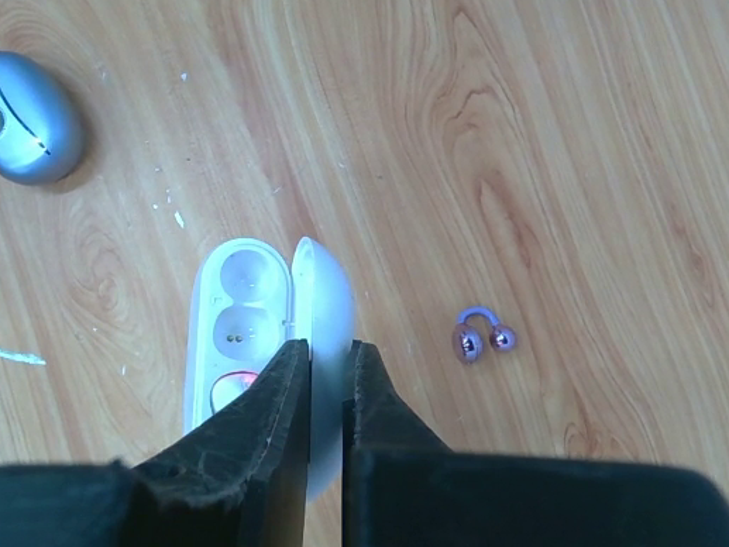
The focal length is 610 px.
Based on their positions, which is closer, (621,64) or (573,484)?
(573,484)

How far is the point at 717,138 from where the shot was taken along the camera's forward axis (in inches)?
11.75

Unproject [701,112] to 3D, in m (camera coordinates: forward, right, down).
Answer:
(0.298, 0.163, -0.078)

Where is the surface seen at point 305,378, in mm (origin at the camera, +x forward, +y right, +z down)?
(115, -11, 20)

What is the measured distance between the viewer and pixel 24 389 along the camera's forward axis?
0.959ft

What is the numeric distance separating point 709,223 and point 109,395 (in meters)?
0.306

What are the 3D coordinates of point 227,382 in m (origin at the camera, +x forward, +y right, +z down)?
(0.151, -0.035, 0.027)

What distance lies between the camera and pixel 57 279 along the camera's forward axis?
29.4 cm

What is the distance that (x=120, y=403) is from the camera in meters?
0.293

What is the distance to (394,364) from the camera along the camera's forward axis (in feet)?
0.968

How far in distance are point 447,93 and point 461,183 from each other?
0.045 metres

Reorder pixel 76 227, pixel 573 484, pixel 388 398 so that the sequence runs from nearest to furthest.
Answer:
pixel 573 484 → pixel 388 398 → pixel 76 227

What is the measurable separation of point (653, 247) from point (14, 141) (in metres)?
0.303

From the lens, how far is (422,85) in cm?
29.7

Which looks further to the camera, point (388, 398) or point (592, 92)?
point (592, 92)

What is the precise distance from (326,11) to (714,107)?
7.65 inches

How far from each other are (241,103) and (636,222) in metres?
0.201

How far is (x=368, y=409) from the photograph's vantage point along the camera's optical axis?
96 millimetres

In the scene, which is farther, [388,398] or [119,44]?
[119,44]

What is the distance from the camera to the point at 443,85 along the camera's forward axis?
0.298 m

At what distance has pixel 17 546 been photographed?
3.0 cm

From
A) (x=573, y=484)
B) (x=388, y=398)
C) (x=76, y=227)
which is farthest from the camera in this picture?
(x=76, y=227)

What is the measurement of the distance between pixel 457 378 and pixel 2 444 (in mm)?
228
